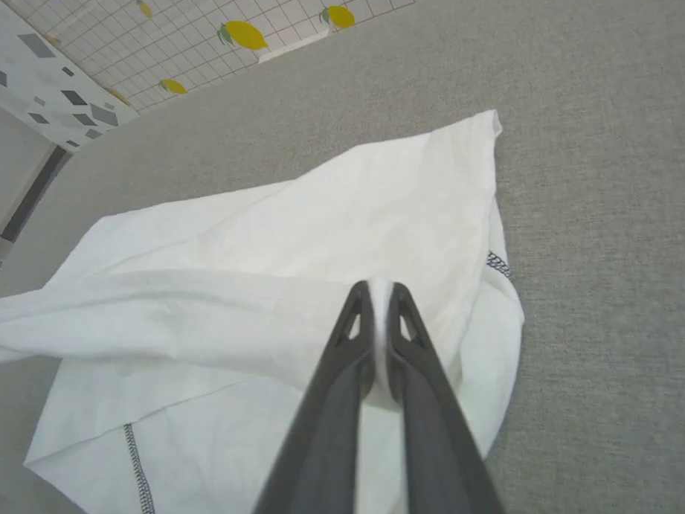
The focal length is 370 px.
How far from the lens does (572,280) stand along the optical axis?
146 millimetres

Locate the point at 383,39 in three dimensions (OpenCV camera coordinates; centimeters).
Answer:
(3.6, -18.9, 31.2)

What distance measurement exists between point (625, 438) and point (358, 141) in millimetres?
217

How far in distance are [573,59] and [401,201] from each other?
137mm

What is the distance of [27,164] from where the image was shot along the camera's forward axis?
1.86 meters

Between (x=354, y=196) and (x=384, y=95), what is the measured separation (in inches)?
4.17

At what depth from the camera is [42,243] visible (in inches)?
18.60

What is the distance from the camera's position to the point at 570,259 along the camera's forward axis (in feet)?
0.49

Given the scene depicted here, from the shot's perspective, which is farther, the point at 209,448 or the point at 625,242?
the point at 209,448

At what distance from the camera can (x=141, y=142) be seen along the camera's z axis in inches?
18.46

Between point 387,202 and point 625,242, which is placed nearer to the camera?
point 625,242

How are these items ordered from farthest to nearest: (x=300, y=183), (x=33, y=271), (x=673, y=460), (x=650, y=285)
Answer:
(x=33, y=271) > (x=300, y=183) > (x=650, y=285) > (x=673, y=460)

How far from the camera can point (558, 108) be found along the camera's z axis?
190 millimetres

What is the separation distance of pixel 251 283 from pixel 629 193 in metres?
0.19

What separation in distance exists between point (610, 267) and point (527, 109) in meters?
0.11

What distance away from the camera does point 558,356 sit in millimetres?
137

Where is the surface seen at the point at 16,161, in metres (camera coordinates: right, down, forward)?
(-1.599, -0.472, 1.827)

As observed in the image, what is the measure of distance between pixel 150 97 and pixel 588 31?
134.4 centimetres

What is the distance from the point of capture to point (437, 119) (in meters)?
0.23

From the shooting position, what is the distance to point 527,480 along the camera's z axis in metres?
0.13

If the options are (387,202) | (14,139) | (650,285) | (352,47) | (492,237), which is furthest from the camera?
(14,139)

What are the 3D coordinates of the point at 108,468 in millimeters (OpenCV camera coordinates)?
(-151, 137, 239)
